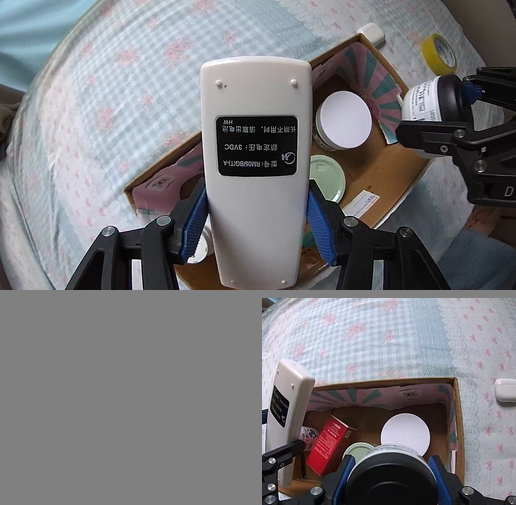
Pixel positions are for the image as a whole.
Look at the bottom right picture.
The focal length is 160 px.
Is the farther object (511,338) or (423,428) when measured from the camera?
(511,338)

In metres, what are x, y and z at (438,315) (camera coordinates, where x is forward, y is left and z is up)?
(0.312, -0.106, 0.191)

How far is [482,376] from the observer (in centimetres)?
26.3

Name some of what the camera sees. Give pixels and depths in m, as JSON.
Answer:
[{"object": "black-capped jar", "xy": [390, 492], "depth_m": 0.069}, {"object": "red carton", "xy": [330, 445], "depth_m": 0.255}, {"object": "white earbud case", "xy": [508, 390], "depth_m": 0.233}]

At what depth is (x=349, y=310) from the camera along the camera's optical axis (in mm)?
375

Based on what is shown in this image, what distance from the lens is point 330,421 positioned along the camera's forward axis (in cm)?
26.6

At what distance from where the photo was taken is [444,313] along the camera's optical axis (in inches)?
12.18

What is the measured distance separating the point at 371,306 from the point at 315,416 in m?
0.291

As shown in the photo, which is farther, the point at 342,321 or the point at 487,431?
the point at 342,321

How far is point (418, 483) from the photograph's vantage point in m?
0.071

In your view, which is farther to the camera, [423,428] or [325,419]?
[325,419]

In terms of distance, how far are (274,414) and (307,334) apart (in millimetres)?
345

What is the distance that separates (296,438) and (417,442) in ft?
0.492

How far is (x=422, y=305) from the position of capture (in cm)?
32.7

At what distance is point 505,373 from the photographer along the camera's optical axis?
0.253 meters

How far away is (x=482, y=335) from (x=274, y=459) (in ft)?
1.269

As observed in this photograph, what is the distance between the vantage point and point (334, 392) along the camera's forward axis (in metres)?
0.232

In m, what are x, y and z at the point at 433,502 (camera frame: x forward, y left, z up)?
(0.070, -0.023, -0.051)
